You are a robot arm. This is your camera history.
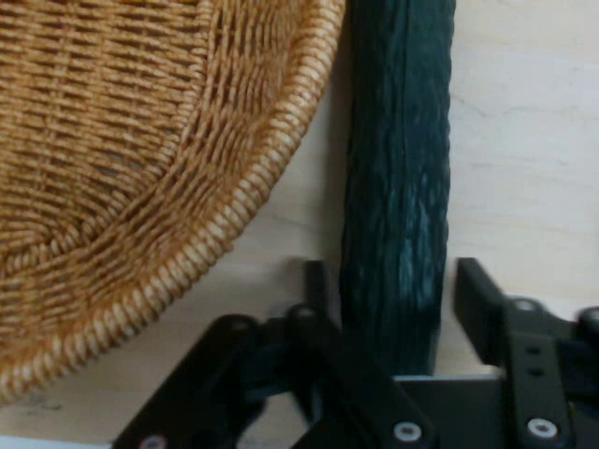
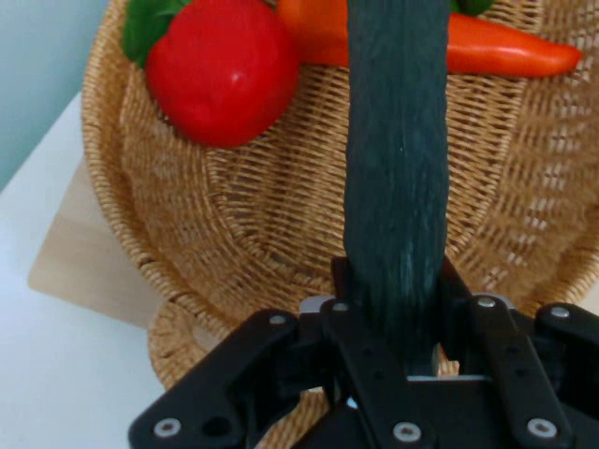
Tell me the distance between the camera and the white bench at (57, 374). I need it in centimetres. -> 31 cm
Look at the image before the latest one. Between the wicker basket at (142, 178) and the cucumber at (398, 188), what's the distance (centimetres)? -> 9 cm
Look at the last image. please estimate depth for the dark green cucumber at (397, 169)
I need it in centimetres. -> 16 cm
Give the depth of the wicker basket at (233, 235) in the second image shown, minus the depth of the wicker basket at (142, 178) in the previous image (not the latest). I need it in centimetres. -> 11 cm
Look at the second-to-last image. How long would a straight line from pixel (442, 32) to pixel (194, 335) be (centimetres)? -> 14 cm
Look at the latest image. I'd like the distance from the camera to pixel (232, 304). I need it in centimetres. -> 28 cm
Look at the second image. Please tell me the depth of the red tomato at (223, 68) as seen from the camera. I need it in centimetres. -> 29 cm
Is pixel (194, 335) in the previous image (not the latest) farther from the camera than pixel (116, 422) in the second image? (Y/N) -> N
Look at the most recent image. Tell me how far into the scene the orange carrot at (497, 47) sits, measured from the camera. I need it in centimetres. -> 32 cm
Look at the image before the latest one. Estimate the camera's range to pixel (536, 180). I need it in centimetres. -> 22 cm
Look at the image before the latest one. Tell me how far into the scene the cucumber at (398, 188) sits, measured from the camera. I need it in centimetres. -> 18 cm
